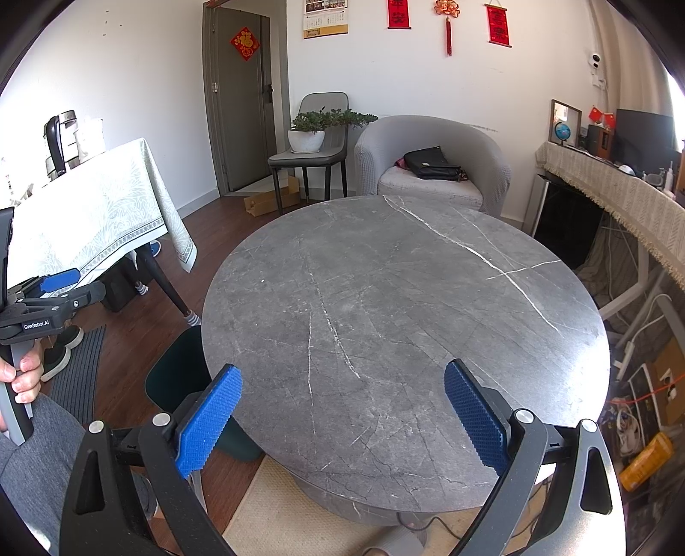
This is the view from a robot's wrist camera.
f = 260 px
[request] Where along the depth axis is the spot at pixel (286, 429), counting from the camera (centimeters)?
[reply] ~15 centimeters
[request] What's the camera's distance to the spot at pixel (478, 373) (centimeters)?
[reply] ~18 centimeters
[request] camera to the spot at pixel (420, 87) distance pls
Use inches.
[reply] ~47 inches
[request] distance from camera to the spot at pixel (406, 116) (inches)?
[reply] ~50 inches
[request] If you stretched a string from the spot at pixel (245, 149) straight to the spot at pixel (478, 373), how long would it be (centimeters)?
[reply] ~278 centimeters
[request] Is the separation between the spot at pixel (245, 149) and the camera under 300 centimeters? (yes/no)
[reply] yes
